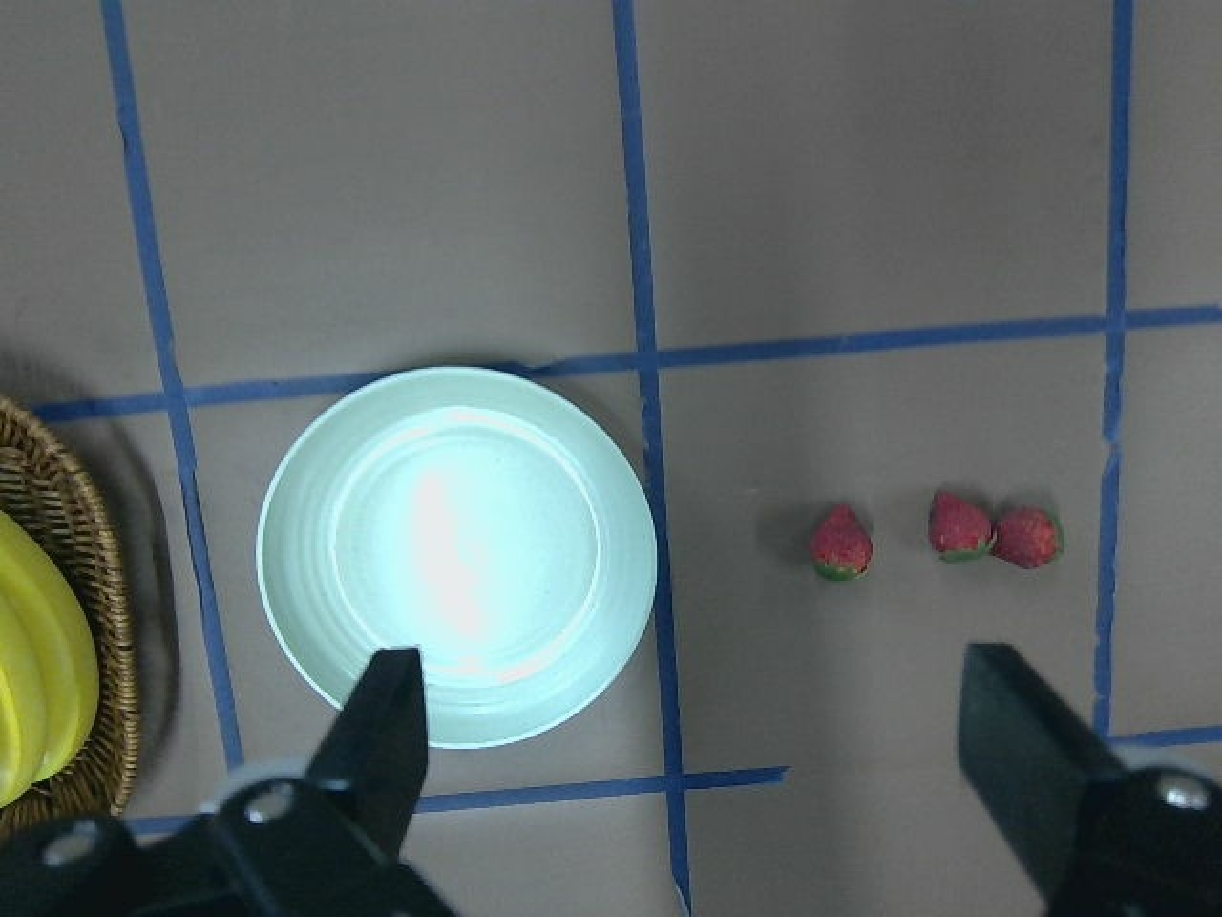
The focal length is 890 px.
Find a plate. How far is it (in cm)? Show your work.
Pixel: (455, 516)
Opposite edges: (273, 478), (642, 629)
Apparent size = sqrt((642 - 273)^2 + (629 - 478)^2) = 399 px
Actual size ≈ 19.8 cm
Distance = focal length * actual size / apparent size = 890 * 19.8 / 399 = 44.2 cm
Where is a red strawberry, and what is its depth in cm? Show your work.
Pixel: (842, 549)
Opposite edges: (822, 522), (858, 576)
Apparent size = sqrt((858 - 822)^2 + (576 - 522)^2) = 65 px
Actual size ≈ 3.2 cm
Distance = focal length * actual size / apparent size = 890 * 3.2 / 65 = 43.8 cm
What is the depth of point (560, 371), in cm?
45.0
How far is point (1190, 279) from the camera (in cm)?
45.0
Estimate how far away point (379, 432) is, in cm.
44.3
